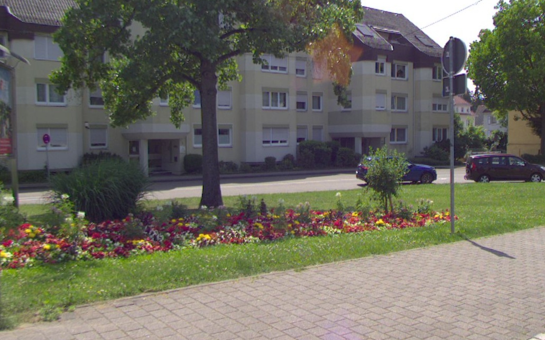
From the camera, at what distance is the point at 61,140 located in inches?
1328

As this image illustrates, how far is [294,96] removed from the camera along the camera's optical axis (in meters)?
40.9

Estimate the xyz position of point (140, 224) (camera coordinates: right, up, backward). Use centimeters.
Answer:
(-212, -84, -861)

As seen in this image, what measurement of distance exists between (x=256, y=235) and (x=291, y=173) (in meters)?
28.5

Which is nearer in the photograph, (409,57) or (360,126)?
(360,126)

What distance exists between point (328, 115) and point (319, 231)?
36919 mm

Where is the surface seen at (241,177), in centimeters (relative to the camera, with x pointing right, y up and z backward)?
(-204, -47, -3485)

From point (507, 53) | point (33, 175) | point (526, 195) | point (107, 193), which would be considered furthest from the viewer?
point (507, 53)

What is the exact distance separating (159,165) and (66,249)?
110 ft

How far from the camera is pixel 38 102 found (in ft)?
108

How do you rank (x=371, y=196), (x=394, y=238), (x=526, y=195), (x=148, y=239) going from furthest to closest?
1. (x=526, y=195)
2. (x=371, y=196)
3. (x=394, y=238)
4. (x=148, y=239)

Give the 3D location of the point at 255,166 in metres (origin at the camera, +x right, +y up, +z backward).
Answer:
(-1.30, 0.25, -40.53)

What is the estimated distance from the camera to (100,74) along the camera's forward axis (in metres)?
17.8

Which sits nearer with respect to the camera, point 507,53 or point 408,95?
point 507,53

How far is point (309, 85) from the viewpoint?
43.4m

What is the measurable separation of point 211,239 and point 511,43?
125 ft

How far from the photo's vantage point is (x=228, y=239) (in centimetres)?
761

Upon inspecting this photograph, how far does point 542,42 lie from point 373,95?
1273cm

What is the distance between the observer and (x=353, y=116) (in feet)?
139

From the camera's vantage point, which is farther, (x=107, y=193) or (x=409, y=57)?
(x=409, y=57)

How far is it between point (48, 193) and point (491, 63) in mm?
43910

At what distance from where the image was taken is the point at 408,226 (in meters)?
9.41

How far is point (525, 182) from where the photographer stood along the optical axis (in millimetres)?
24768
